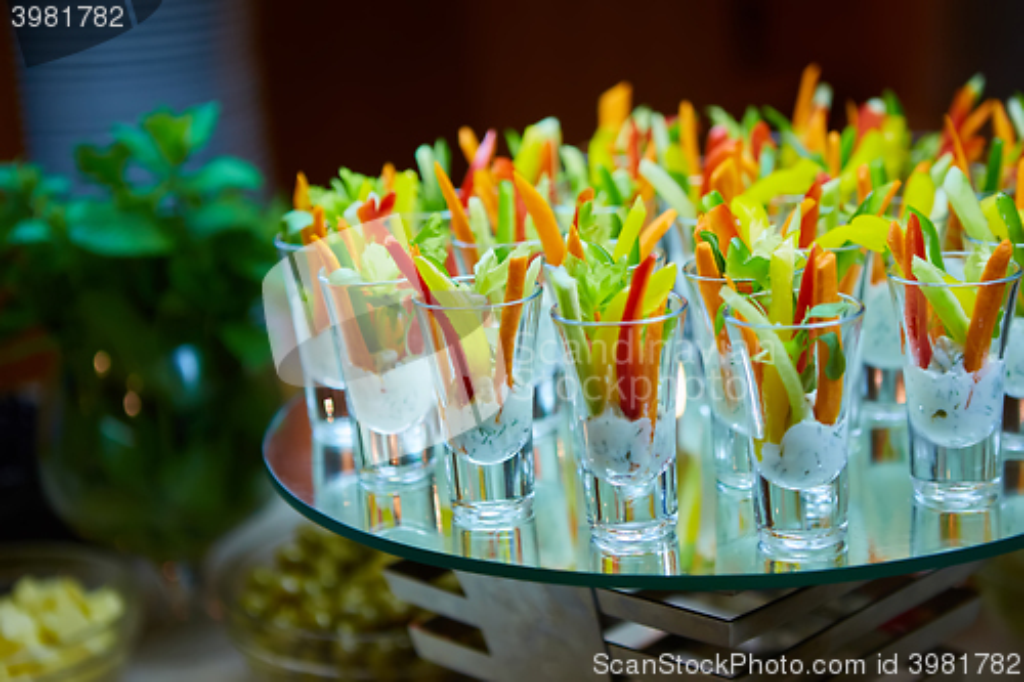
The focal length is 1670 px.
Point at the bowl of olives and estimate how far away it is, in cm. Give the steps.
Location: (320, 613)
Edge pixels: (222, 574), (443, 674)
Size in the image = √((443 - 222)² + (674 - 574)²) = 243 px
True size ≈ 12.7 cm
Depth = focal length · true size / size in the image = 1670 · 12.7 / 243 = 87.3 cm
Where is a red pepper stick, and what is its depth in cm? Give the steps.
Location: (631, 343)
Edge pixels: (627, 418), (648, 257)
Size in the image = √((648 - 627)² + (418 - 257)²) = 162 px
True size ≈ 6.0 cm
Depth = focal length · true size / size in the image = 1670 · 6.0 / 162 = 61.9 cm
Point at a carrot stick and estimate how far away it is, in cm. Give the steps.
Location: (824, 381)
Edge pixels: (826, 254), (828, 422)
Size in the image = √((828 - 826)² + (422 - 254)²) = 168 px
True size ≈ 6.1 cm
Depth = focal length · true size / size in the image = 1670 · 6.1 / 168 = 60.6 cm
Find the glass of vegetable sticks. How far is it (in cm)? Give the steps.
Location: (799, 406)
Edge pixels: (803, 553), (807, 265)
Size in the image = √((807 - 803)² + (553 - 265)²) = 288 px
True size ≈ 10.5 cm
Depth = focal length · true size / size in the image = 1670 · 10.5 / 288 = 60.9 cm
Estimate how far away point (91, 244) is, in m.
0.914
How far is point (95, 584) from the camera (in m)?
1.010
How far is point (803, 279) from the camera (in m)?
0.603
